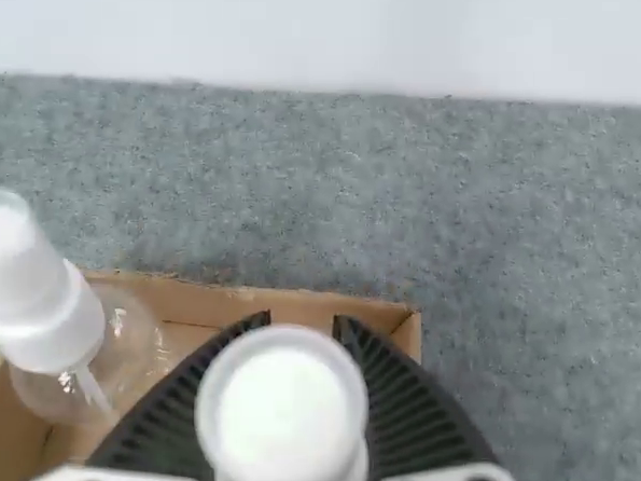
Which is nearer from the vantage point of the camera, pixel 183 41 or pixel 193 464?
pixel 193 464

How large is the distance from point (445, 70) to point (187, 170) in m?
0.239

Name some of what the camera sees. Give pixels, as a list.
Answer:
- cardboard box (264, 300)
- clear bottle (280, 407)

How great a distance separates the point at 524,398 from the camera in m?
0.310

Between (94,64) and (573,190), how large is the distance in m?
0.416

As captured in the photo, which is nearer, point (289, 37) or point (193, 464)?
point (193, 464)

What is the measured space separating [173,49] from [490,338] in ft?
1.143

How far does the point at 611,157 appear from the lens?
396 mm

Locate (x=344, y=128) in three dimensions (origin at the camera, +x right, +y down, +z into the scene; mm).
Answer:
(20, -96, 416)

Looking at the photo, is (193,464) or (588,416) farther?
(588,416)

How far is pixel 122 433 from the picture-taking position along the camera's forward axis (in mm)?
87

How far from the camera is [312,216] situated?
380mm

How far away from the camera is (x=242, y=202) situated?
0.390m

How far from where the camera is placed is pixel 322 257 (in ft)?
1.206

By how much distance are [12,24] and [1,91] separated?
2.67 inches

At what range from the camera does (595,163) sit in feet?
1.292

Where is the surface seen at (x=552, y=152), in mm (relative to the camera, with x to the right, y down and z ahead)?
(192, -73, 400)

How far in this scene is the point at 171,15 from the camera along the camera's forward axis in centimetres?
40.0
